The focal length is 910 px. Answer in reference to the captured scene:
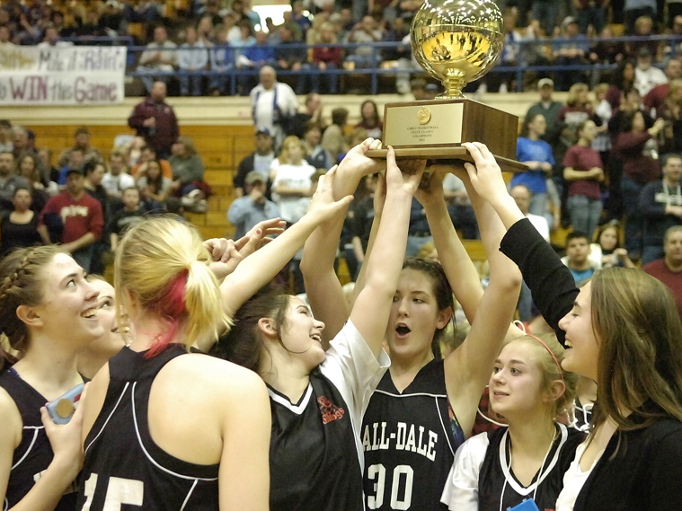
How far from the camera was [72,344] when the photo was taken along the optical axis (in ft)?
8.26

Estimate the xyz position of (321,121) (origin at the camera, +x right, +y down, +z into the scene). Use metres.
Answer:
(-0.22, -1.47, 9.99)

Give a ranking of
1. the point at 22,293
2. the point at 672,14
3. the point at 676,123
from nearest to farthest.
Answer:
the point at 22,293
the point at 676,123
the point at 672,14

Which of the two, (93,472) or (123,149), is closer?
(93,472)

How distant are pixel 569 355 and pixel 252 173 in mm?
6452

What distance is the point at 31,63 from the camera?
12650 millimetres

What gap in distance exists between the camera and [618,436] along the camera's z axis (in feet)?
6.58

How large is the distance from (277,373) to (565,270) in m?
0.79

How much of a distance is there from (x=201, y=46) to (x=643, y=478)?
39.6 ft

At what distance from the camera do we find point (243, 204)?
845cm

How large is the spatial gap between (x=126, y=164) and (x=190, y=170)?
730mm

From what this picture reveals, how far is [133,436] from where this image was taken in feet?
6.25

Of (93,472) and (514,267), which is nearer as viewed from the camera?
(93,472)

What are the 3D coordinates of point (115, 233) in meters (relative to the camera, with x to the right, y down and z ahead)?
(-2.15, -0.21, 8.68)

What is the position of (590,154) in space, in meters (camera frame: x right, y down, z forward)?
(2.43, -0.99, 8.87)

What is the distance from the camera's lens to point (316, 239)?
277cm

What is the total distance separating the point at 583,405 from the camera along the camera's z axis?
3581 millimetres

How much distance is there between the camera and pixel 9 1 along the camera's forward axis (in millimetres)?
14807

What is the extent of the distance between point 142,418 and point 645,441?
1061 mm

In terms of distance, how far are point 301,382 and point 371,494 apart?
0.44 m

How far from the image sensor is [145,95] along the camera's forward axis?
44.4ft

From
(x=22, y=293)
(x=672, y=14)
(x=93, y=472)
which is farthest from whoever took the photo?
(x=672, y=14)

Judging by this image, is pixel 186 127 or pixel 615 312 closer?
pixel 615 312
